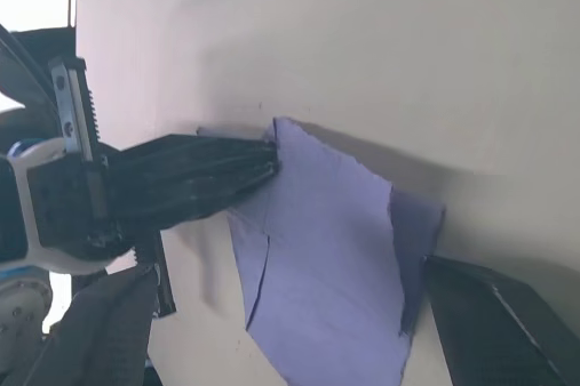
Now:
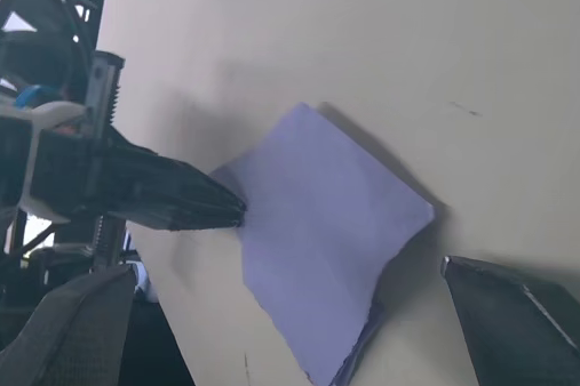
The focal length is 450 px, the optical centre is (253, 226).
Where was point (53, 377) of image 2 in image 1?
on the gripper
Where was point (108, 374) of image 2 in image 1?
on the gripper
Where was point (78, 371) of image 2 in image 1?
on the gripper
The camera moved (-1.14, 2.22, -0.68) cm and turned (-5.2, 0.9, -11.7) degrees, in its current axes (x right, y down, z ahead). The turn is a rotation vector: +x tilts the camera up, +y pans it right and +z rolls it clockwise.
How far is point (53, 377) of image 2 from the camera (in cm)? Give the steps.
Match in image 1: it moves with the camera, so can't triangulate
Estimated depth ≈ 6.1 cm
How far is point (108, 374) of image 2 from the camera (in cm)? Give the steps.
Match in image 1: it moves with the camera, so can't triangulate
Estimated depth ≈ 8.2 cm
